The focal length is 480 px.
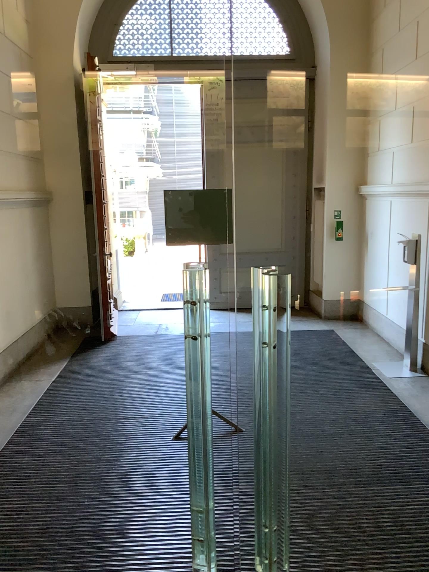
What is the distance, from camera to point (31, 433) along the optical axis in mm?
3570

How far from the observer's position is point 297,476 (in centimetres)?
299

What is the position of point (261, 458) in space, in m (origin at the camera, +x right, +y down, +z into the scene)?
(0.32, 1.20, 3.19)

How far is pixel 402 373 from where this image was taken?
4.50m

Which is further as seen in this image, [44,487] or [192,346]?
[44,487]

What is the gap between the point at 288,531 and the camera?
8.23ft

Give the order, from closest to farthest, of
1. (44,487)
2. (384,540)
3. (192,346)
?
(192,346)
(384,540)
(44,487)

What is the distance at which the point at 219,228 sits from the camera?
11.4ft

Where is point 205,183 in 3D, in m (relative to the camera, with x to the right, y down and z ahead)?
(-0.03, -0.34, 1.66)

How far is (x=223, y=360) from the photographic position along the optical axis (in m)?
4.99

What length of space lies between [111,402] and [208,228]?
5.83ft

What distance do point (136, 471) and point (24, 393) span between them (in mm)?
1693

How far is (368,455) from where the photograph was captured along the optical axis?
3203 mm

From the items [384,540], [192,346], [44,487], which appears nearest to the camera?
[192,346]

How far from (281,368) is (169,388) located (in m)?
3.17

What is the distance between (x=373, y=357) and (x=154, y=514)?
3066mm

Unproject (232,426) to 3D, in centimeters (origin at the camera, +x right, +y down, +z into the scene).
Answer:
(14, 110, 356)

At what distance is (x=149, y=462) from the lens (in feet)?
10.4

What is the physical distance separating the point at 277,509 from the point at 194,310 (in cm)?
165

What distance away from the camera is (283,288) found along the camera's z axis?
1447 mm

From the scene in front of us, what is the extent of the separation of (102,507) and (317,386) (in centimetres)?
225
